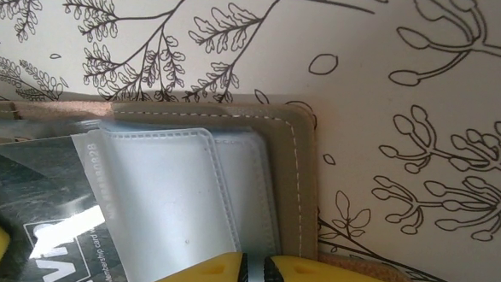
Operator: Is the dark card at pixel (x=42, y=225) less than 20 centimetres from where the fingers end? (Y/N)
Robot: Y
